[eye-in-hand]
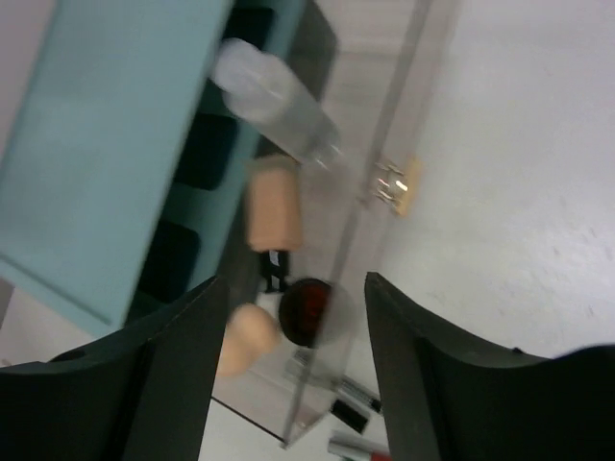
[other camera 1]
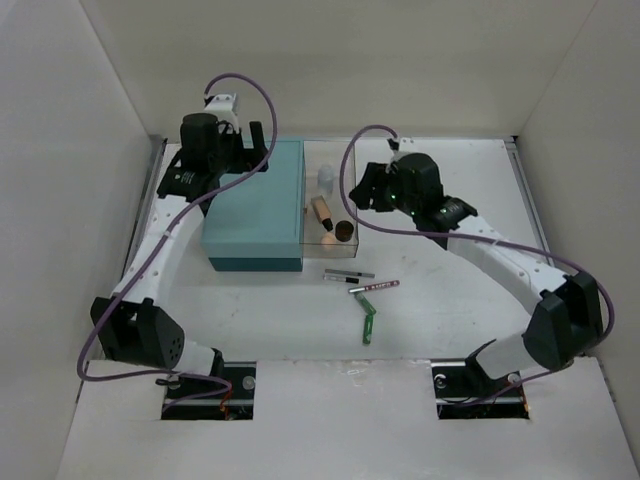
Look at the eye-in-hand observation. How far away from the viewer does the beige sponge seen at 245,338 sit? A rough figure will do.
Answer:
26 cm.
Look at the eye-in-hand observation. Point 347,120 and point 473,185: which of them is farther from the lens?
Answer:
Point 347,120.
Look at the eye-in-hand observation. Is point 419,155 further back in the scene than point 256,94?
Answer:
Yes.
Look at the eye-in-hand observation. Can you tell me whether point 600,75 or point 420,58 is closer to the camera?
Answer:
Point 420,58.
